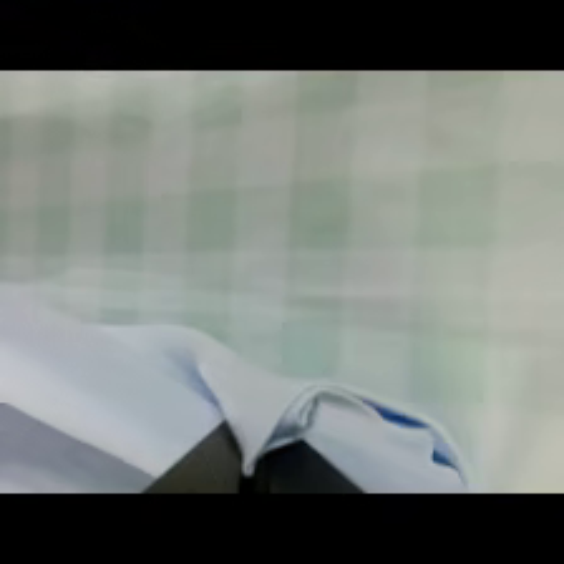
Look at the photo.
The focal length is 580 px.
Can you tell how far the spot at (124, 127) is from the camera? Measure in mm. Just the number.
438
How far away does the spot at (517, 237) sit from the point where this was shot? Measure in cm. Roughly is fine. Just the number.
30
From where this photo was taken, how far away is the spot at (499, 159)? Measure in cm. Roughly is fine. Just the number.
30
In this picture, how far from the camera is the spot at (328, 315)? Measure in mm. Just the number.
346
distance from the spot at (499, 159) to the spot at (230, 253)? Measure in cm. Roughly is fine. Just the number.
17
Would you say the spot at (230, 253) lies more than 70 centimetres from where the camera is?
no
